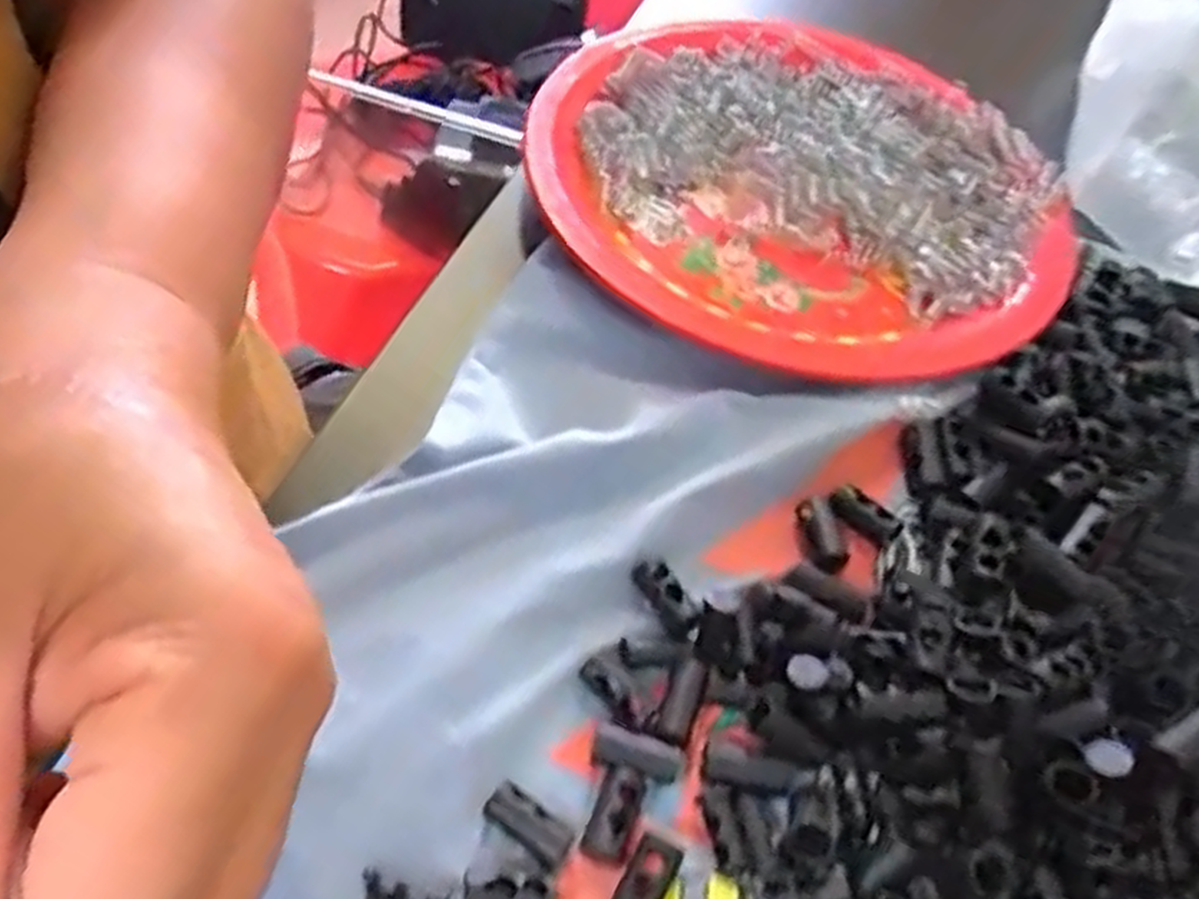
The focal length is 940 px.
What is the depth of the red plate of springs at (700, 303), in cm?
29.4
